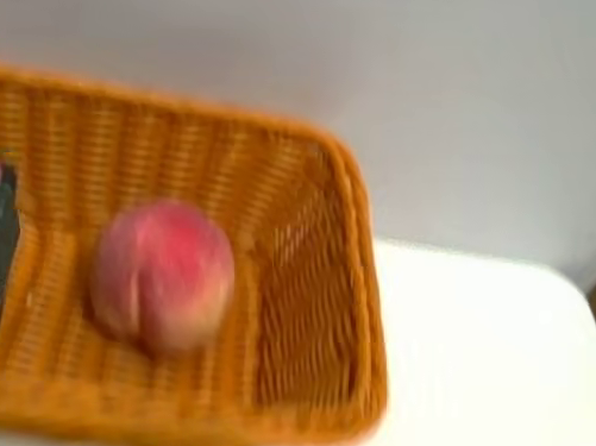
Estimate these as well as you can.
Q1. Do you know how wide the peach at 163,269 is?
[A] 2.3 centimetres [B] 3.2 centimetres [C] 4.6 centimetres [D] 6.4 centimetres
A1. D

